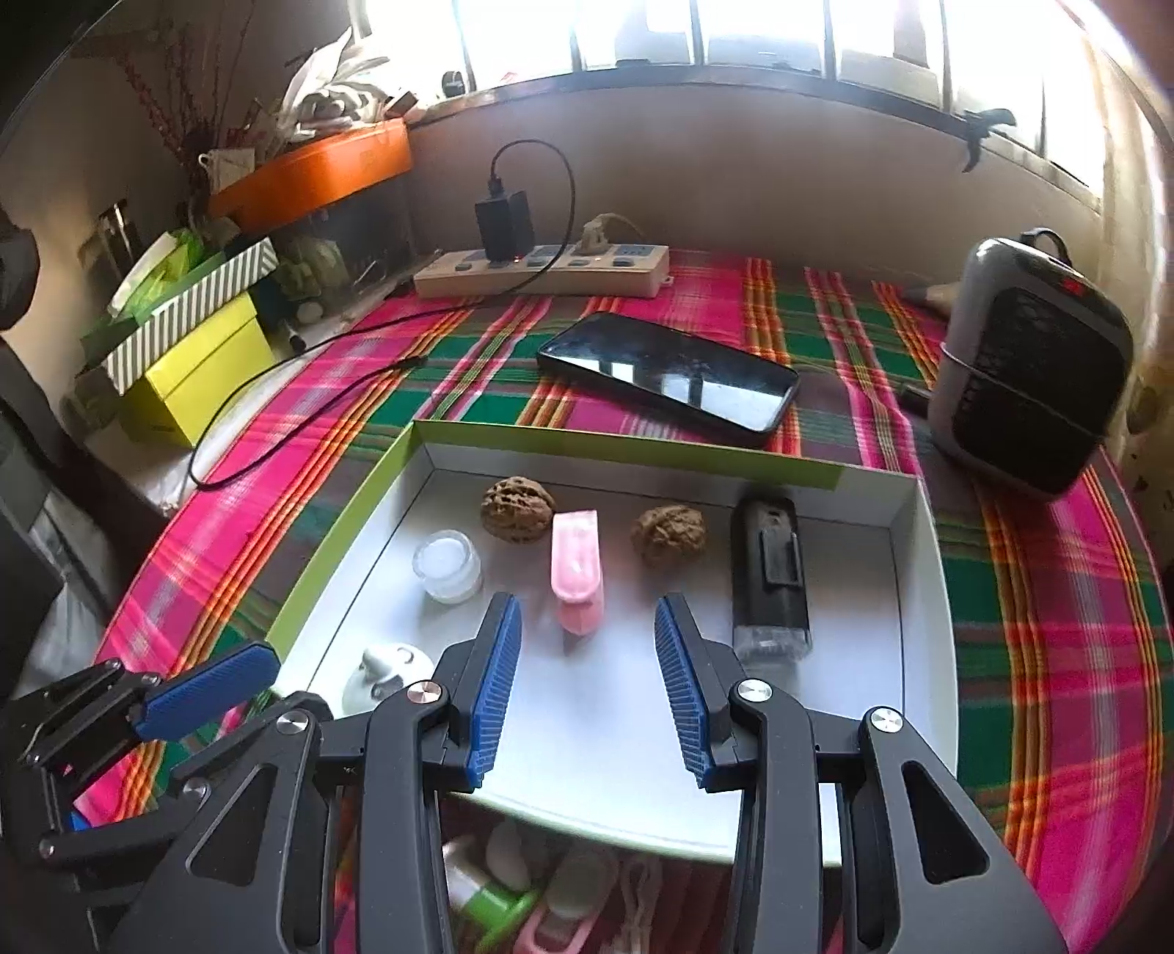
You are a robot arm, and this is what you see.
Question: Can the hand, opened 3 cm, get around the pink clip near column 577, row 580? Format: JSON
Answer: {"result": true}

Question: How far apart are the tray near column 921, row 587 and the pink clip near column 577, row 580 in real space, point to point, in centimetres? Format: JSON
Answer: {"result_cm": 13.3}

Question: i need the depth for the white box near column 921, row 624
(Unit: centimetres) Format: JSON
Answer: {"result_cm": 12.9}

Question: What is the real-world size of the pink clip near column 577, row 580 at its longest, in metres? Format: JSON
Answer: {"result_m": 0.050}

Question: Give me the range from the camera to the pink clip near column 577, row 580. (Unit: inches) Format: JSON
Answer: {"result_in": 6.1}

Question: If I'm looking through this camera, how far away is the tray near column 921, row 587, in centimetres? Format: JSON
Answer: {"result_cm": 13.5}

